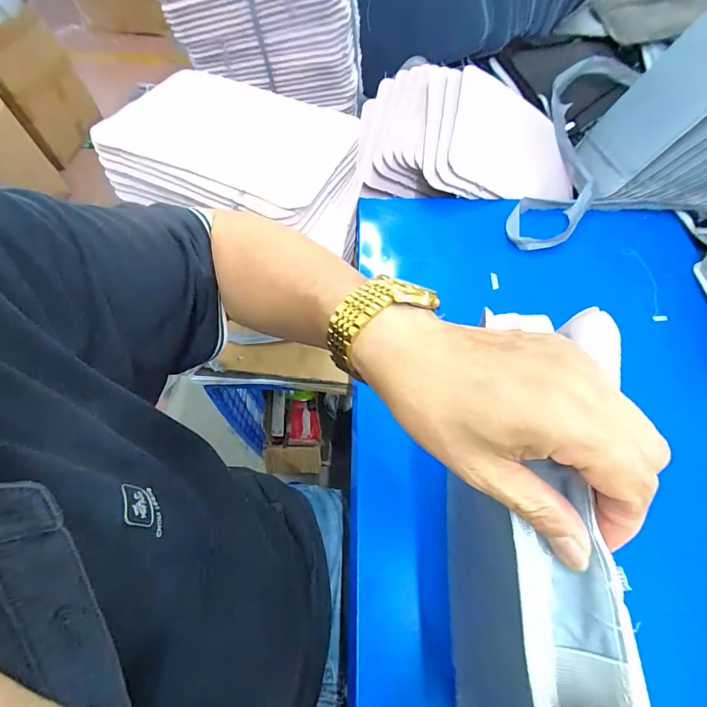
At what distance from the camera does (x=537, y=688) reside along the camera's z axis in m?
0.164

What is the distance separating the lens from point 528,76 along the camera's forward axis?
2.773 ft

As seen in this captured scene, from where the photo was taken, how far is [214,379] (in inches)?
24.69

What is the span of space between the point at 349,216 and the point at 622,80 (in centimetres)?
61.2

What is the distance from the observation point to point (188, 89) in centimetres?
57.3

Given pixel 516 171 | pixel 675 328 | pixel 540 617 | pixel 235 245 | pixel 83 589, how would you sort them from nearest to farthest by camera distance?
pixel 83 589
pixel 540 617
pixel 235 245
pixel 675 328
pixel 516 171

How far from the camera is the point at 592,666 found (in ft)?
0.512

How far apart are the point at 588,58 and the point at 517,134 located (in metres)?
0.219

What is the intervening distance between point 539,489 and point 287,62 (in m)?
0.870

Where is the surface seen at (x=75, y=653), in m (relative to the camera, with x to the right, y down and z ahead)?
(-0.111, 0.120, 0.151)

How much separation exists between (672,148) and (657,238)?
5.24 inches

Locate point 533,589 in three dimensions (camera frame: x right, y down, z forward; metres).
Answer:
(0.085, 0.111, 0.178)

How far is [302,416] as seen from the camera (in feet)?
3.584

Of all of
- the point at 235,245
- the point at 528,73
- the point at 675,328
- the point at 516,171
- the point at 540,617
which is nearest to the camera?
the point at 540,617

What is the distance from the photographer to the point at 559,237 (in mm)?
611

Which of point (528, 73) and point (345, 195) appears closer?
point (345, 195)

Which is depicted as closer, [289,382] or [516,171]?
[289,382]

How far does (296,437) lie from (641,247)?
868mm

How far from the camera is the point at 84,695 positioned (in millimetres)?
157

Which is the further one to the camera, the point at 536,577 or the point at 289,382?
the point at 289,382

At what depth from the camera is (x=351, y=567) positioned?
53.5cm

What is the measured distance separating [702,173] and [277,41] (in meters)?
0.762

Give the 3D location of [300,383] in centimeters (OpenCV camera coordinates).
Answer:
(-8.7, 5.0, 62.5)
